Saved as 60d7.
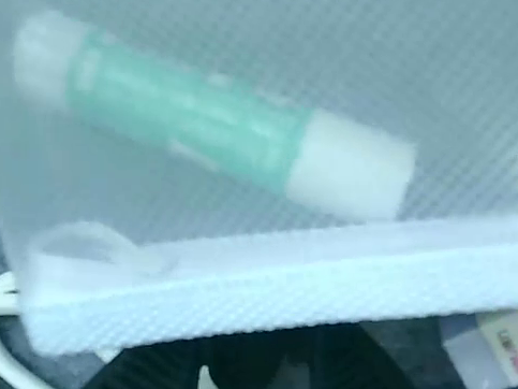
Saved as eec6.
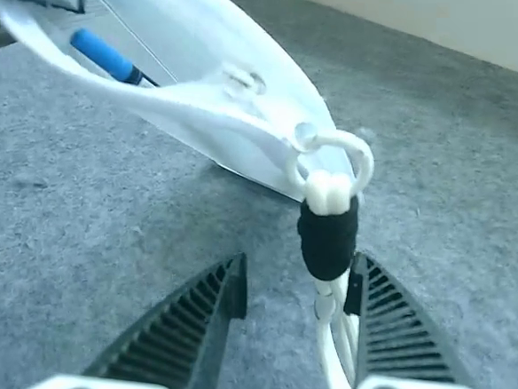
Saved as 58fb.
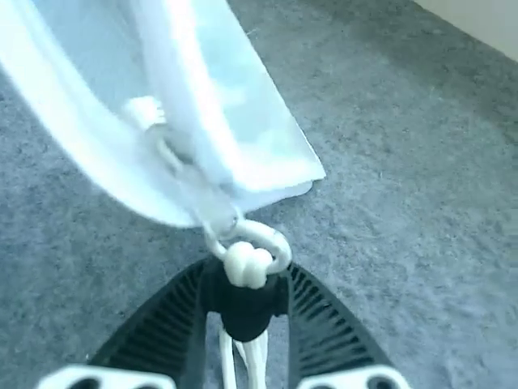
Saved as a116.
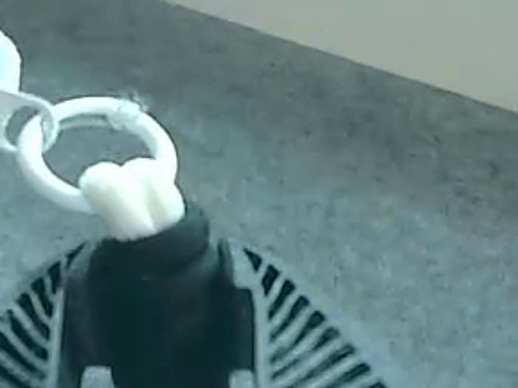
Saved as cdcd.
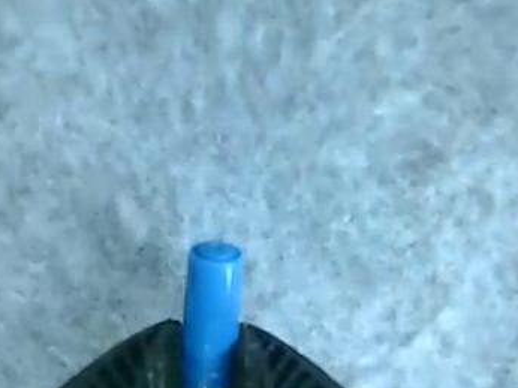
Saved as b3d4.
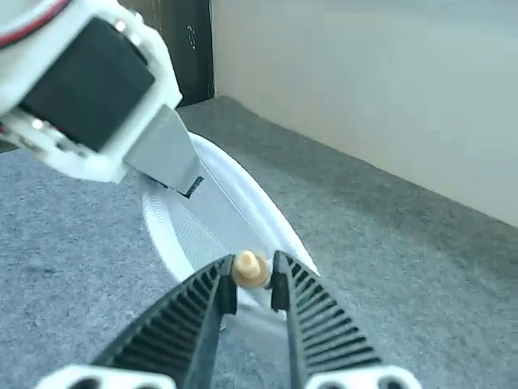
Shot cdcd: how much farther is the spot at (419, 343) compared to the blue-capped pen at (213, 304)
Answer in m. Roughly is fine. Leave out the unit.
0.02
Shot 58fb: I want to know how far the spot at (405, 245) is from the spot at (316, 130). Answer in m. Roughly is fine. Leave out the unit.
0.11
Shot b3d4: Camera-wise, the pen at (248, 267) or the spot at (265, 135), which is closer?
pen at (248, 267)
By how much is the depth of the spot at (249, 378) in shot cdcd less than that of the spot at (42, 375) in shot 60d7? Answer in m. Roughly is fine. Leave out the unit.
0.04
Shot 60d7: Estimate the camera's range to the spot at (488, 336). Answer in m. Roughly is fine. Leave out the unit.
0.10
